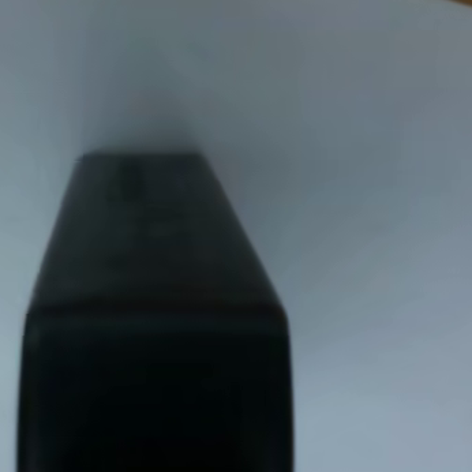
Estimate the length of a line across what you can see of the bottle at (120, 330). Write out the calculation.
Real size: about 3.3 cm
Edge pixels: (25, 330), (287, 330)
Apparent size = 287 - 25 = 262 px
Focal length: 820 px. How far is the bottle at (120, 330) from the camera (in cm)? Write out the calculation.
Distance from the camera = focal length * real size / apparent size = 820 * 3.3 / 262 = 10.3 cm
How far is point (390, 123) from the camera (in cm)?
21.2
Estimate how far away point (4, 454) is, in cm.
22.4
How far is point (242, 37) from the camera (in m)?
0.204
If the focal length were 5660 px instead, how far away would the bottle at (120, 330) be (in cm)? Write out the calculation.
Distance from the camera = focal length * real size / apparent size = 5660 * 3.3 / 262 = 71.3 cm
